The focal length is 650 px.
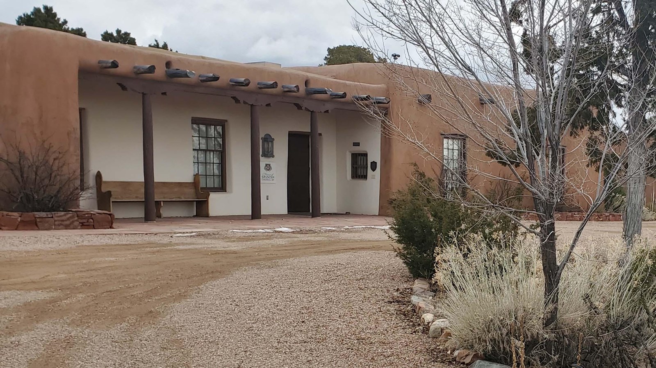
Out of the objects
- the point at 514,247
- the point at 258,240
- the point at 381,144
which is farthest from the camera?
the point at 381,144

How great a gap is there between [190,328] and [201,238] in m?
6.34

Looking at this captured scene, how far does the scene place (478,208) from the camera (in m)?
5.26

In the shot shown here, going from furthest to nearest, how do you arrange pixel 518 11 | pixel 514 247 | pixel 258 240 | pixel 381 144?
pixel 381 144, pixel 258 240, pixel 514 247, pixel 518 11

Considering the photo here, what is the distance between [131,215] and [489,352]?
12.2 meters

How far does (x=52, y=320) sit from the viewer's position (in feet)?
18.5

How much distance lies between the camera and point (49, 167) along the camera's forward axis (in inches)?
485

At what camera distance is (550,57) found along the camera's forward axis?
500cm

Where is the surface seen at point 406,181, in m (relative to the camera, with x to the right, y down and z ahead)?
(2.25, -0.07, 18.66)

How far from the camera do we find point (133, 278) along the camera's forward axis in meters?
7.60

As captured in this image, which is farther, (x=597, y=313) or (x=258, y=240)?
(x=258, y=240)

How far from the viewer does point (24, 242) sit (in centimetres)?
1002

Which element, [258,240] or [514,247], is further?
[258,240]

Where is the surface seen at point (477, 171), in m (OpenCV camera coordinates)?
(1.16, -0.10, 5.04)

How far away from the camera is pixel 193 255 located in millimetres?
9477

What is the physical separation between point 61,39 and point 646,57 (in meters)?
10.5

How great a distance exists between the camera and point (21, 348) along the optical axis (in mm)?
4871

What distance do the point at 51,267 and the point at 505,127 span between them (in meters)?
5.87

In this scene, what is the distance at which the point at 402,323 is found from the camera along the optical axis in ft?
19.1

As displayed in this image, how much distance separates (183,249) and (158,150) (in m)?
6.48

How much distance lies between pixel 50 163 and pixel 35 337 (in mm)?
8171

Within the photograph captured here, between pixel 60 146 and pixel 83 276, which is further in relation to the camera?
pixel 60 146

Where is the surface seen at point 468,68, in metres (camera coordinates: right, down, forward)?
(1.03, -0.85, 4.77)
